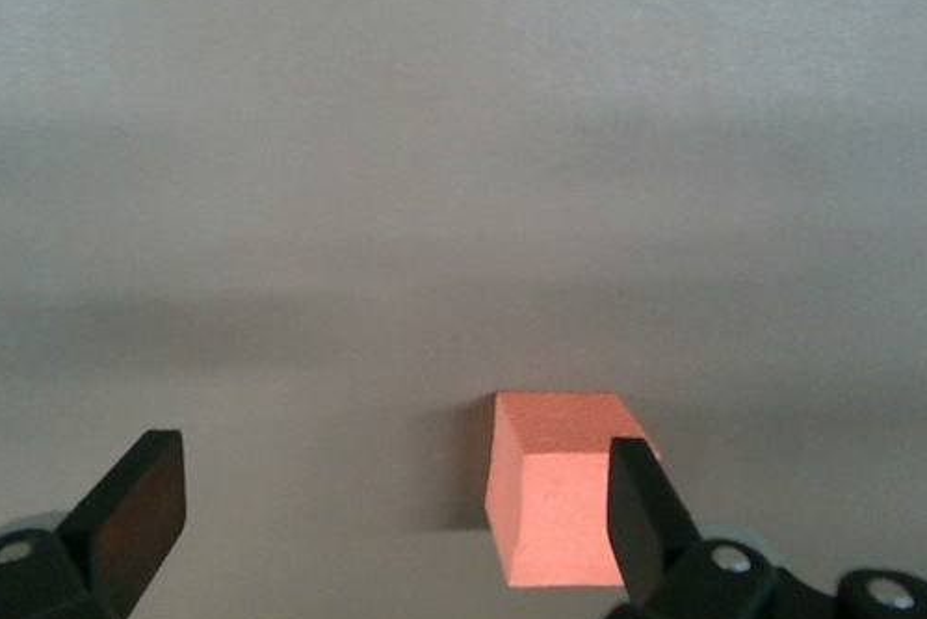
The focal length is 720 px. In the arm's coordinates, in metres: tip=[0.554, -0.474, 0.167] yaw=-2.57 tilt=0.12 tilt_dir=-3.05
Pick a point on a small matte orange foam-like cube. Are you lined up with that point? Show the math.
Small matte orange foam-like cube: at (550, 452)
Going straight down, the gripper lands at: (381, 288)
Gap right in the picture ≈ 0.066 m
Gap up in the picture ≈ -0.058 m
Picture right, in the arm's axes = (cos(yaw), sin(yaw)) = (cos(-2.57), sin(-2.57)) = (-0.841, -0.541)
Picture up, in the arm's axes = (-sin(yaw), cos(yaw)) = (0.541, -0.841)
Move = gap right × picture right + gap up × picture up = 0.066 × (-0.841, -0.541) + (-0.058) × (0.541, -0.841) = (-0.087, 0.013) m
New position = tip + move = (0.554, -0.474) + (-0.087, 0.013) = (0.467, -0.461) m
Distance to move = √((-0.087)² + 0.013²) = 0.088 m
Lined up (within 0.02 m)? 0.088 ≥ 0.02, so no
